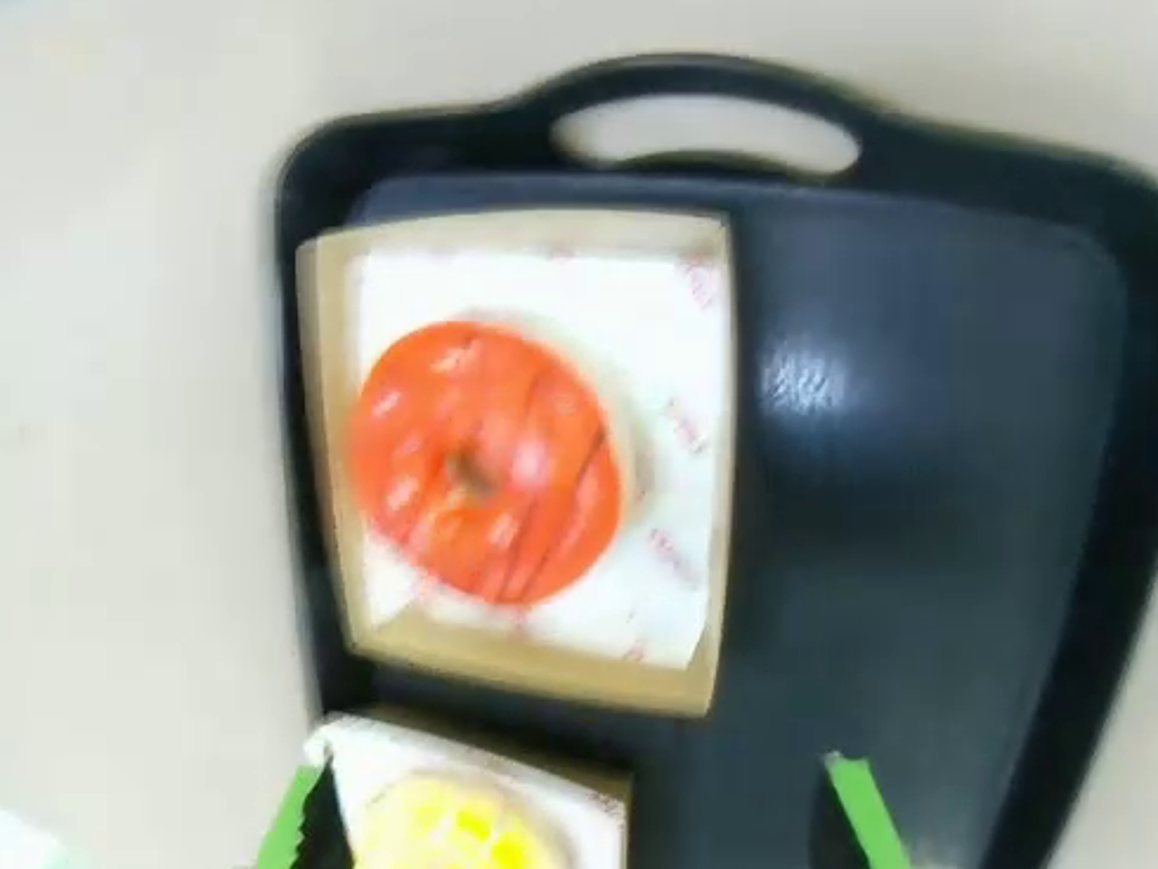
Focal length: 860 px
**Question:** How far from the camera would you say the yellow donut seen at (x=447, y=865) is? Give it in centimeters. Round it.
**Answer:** roughly 33 centimeters

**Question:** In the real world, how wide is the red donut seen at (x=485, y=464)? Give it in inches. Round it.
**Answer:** roughly 4 inches

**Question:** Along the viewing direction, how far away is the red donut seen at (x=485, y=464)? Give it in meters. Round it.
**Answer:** roughly 0.26 meters

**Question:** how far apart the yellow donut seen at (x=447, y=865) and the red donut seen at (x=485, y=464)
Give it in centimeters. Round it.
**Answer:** roughly 17 centimeters

